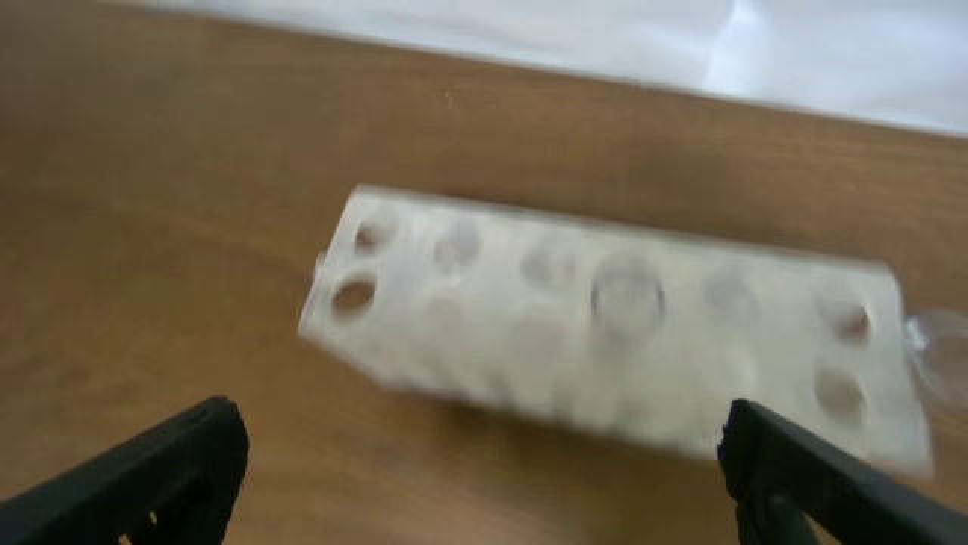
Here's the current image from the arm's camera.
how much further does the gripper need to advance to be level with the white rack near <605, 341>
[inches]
2.0
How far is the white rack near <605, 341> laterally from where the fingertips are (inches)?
1.3 to the right
